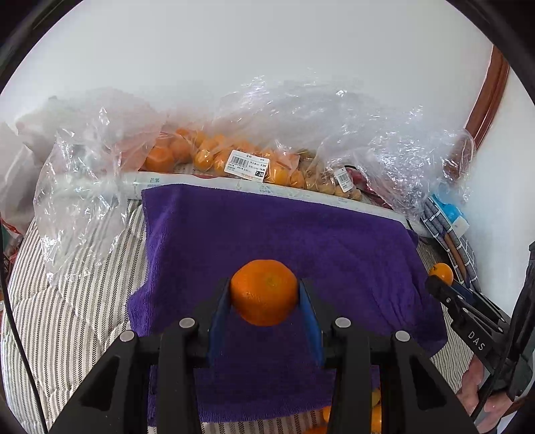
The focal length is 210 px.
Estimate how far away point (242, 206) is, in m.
0.21
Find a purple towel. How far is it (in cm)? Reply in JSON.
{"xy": [361, 261], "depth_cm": 23.7}
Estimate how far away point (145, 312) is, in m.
0.12
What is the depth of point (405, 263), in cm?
24.9
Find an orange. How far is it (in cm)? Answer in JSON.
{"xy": [264, 295], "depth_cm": 9.9}
